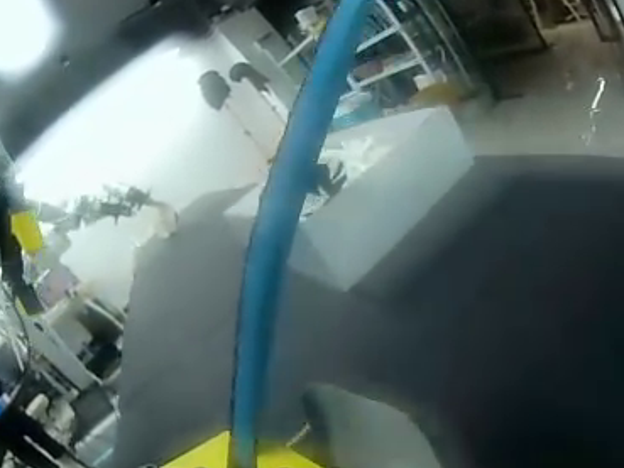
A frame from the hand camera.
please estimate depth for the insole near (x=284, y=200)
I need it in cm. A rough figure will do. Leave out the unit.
8

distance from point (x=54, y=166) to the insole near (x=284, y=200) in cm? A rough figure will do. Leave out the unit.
477

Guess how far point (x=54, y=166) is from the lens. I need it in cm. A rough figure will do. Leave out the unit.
357

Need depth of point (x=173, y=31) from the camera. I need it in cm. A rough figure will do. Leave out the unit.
419

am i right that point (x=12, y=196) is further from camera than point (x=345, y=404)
yep

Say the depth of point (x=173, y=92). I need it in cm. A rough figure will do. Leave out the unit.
424

